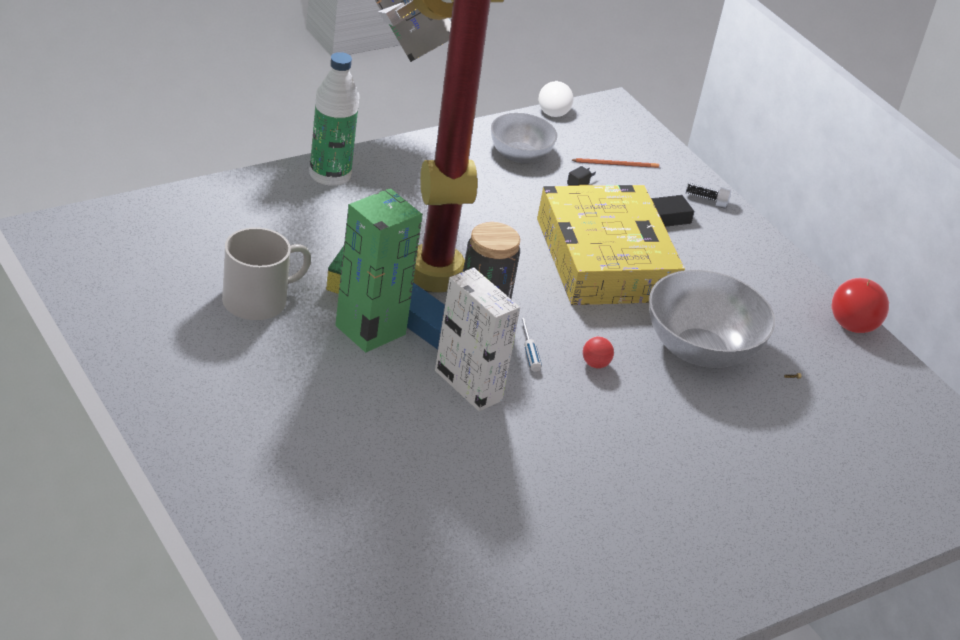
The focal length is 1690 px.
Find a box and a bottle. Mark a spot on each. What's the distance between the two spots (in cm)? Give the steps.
Box: pixel (606, 242), depth ≈ 240.5 cm
Bottle: pixel (334, 124), depth ≈ 245.7 cm
Gap across the image ≈ 42.9 cm
Depth gap = 245.7 − 240.5 = 5.2 cm
Straight-line distance = √(gap across the image² + depth gap²) = √(42.9² + 5.2²) = 43.2 cm
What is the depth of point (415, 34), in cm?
244.4
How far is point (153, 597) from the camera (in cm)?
170.7
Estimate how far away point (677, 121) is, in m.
4.39
